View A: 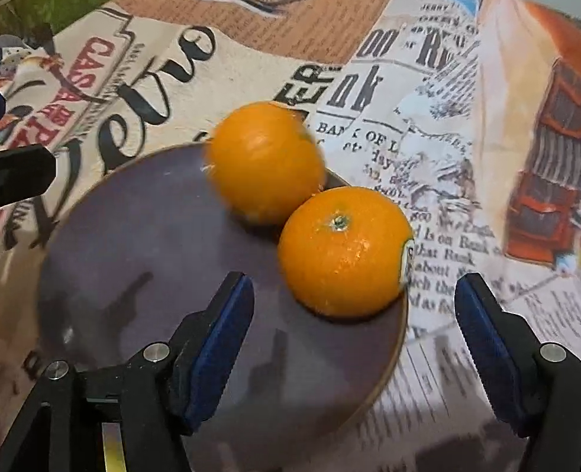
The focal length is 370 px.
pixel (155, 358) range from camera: 7.9 centimeters.
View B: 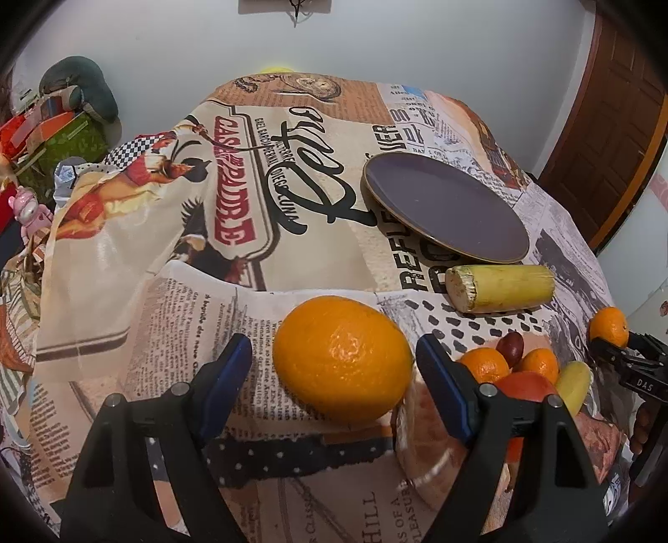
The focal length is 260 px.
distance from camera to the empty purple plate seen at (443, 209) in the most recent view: 25.1 centimeters.
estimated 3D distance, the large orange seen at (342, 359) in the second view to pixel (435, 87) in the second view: 153.7 centimeters.
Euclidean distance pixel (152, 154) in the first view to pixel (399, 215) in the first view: 16.0 centimeters.
